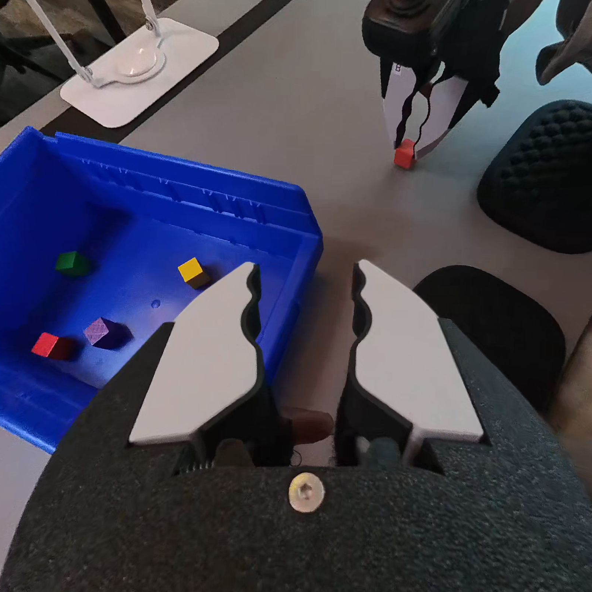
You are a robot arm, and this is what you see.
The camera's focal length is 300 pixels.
Of the two, the purple cube near x=102, y=331 and the blue bin near x=290, y=314, the one nearest the camera is the blue bin.
From the lens, the yellow cube near x=193, y=272 is about 29.6 cm away.
Taking depth into account, the blue bin near x=290, y=314 and the red cube near x=50, y=345 are 23.2 cm apart.
A straight line from the green cube near x=71, y=263 to the purple cube near x=102, y=331 would be 9.2 cm long.
The distance from the spot at x=156, y=396 to the yellow cube near x=193, y=272 is 23.8 cm.
The spot at x=493, y=360 and the green cube near x=71, y=263 differ in depth, and the closer of them is the spot at x=493, y=360.
From where the picture was taken, the red cube near x=50, y=345 is about 29.1 cm away.
From the viewpoint of this photo, the spot at x=201, y=381 is 7.6 cm away.
